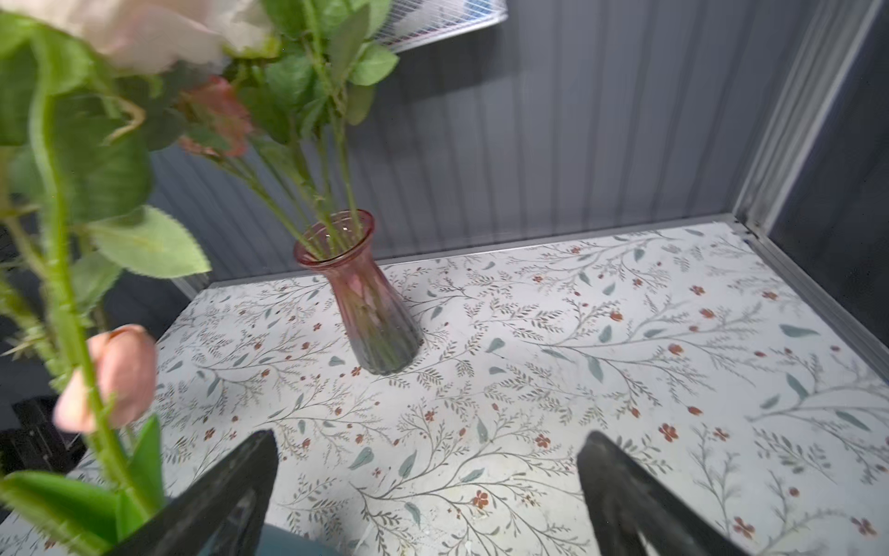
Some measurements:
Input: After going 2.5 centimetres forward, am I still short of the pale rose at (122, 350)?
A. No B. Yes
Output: B
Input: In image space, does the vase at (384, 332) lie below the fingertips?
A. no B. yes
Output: A
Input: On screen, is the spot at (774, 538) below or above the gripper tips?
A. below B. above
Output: A
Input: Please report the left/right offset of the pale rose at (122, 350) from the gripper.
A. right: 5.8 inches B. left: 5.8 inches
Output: B
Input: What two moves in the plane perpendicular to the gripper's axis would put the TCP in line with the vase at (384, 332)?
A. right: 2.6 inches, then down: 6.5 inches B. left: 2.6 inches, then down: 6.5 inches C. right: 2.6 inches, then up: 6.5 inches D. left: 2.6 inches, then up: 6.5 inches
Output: B
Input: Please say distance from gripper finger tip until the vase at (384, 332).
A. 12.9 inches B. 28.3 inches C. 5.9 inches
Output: A
